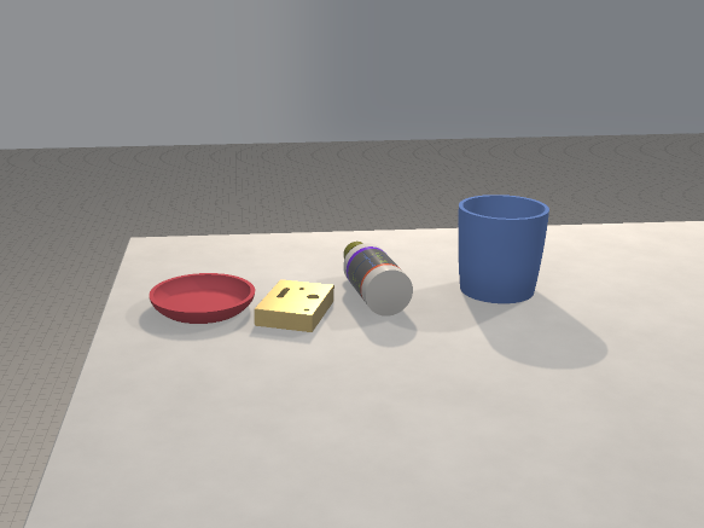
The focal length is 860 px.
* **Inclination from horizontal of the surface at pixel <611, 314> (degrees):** 0
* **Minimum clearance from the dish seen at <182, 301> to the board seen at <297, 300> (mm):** 12
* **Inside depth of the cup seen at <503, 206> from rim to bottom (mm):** 91
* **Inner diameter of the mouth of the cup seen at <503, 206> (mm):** 86
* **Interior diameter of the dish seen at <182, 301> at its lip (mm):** 102
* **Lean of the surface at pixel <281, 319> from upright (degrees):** 0
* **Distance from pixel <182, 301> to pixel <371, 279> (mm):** 204
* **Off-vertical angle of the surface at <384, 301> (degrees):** 0
